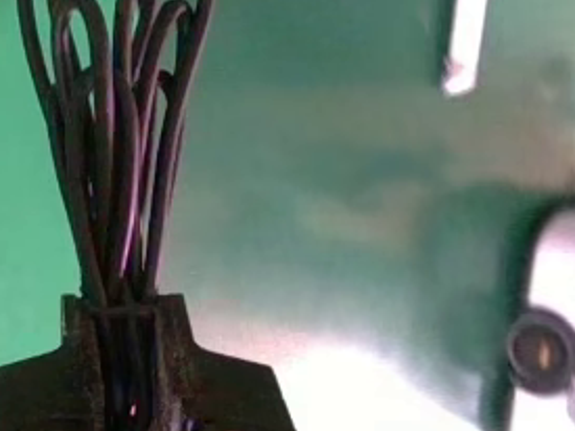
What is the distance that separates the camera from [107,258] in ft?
0.479

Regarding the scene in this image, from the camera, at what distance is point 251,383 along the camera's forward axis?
130mm

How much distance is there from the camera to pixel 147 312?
0.143 m

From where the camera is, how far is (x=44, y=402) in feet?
0.399
